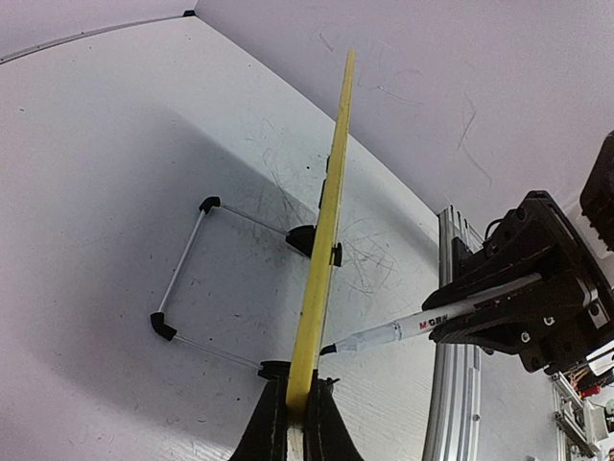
What's the z-distance of the point at (x=554, y=113) from the camera? A rough figure will do.
Approx. 20 inches
What depth would a depth sensor at the camera report for the point at (x=272, y=170)? A rough figure will do.
Approx. 17 inches
hey which is further back, the point at (x=341, y=214) or the point at (x=333, y=407)
The point at (x=341, y=214)
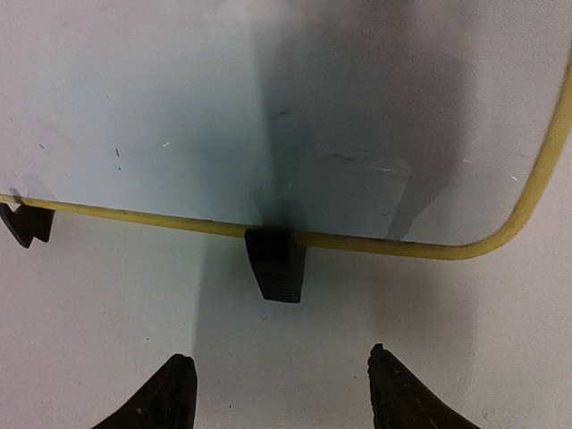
What's the z-distance of the point at (x=332, y=326) from the camera? A rough figure will do.
Approx. 4 inches
What depth would a depth sensor at the camera report for the point at (x=256, y=340)? A rough figure will do.
Approx. 5 inches
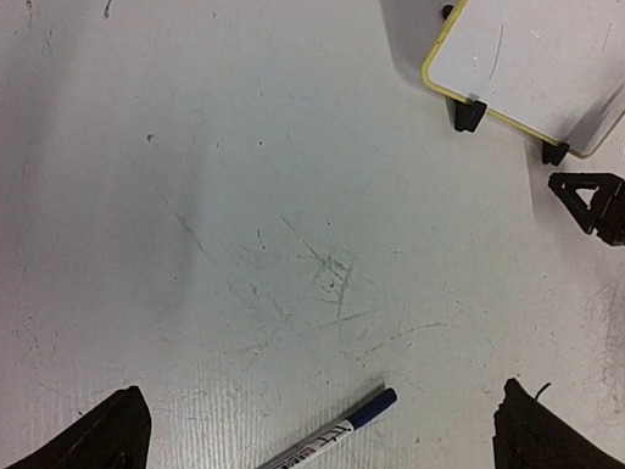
What's the z-distance of the point at (x=15, y=390) from the camera? A rough figure will do.
Approx. 7 inches
What depth would a depth sensor at the camera report for the point at (x=375, y=176)? A rough figure will do.
Approx. 13 inches
